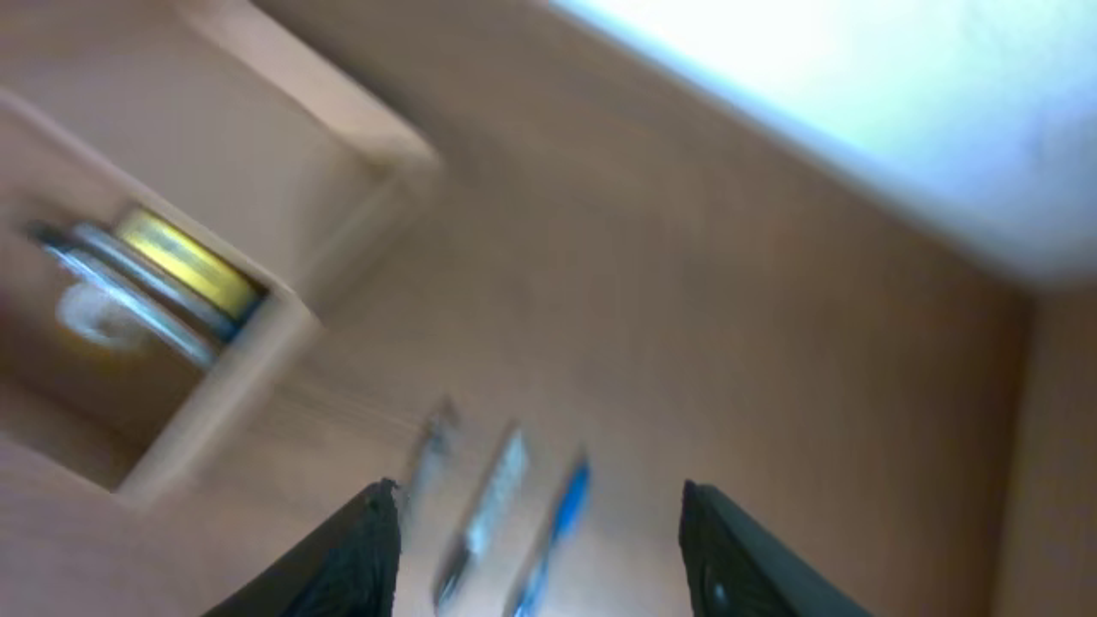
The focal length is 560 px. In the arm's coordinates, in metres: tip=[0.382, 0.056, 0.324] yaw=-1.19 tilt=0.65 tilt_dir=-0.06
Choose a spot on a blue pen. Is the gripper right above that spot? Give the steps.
Blue pen: pixel (539, 566)
Where the gripper would land: (405, 419)
Error right in the image ~ 0.105 m
Error up in the image ~ -0.112 m
Image right, in the arm's axes = (cos(yaw), sin(yaw)) = (cos(-1.19), sin(-1.19)) = (0.372, -0.928)
Image up, in the arm's axes = (-sin(yaw), cos(yaw)) = (0.928, 0.372)
Move = error right * image right + error up * image up = 0.105 * (0.372, -0.928) + (-0.112) * (0.928, 0.372) = (-0.065, -0.139) m
New position = tip + move = (0.382, 0.056) + (-0.065, -0.139) = (0.317, -0.083) m
Length of the move = sqrt((-0.065)**2 + (-0.139)**2) = 0.153 m
Lined up (within 0.02 m)? 0.153 >= 0.02, so no
